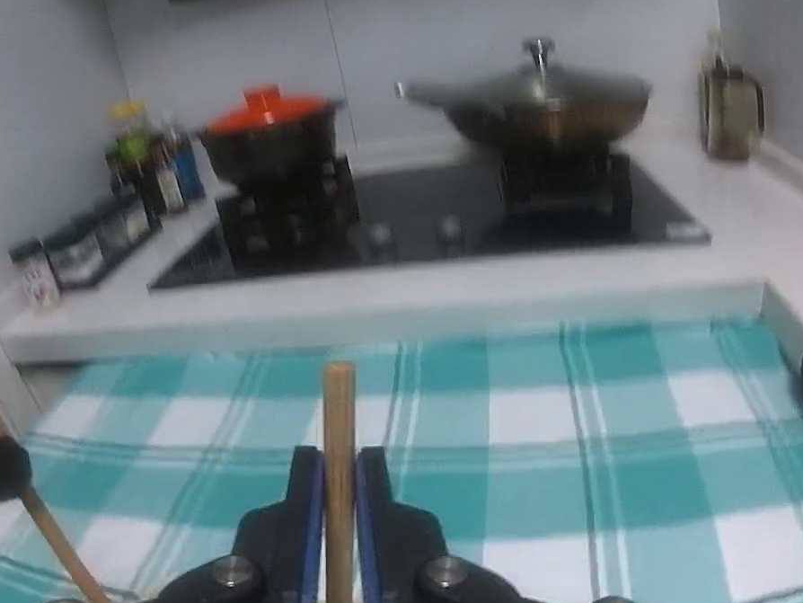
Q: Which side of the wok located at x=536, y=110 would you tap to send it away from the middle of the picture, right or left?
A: left
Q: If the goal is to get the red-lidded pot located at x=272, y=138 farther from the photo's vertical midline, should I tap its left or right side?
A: right
